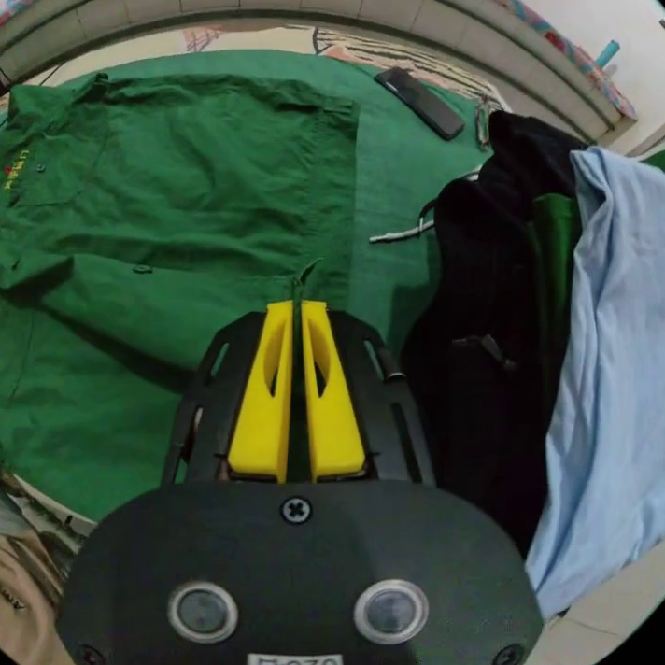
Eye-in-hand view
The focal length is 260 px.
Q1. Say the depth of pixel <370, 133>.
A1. 0.489 m

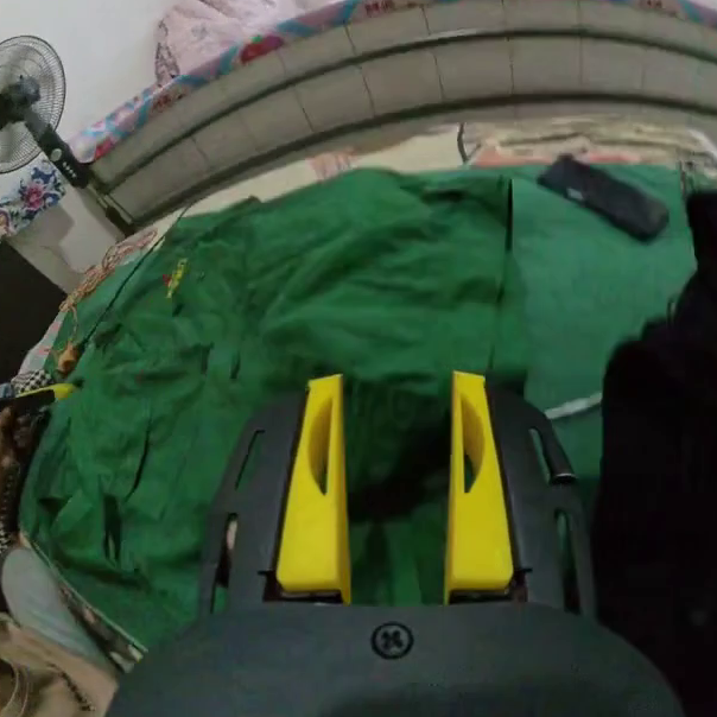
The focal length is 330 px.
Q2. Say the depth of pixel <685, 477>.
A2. 0.174 m

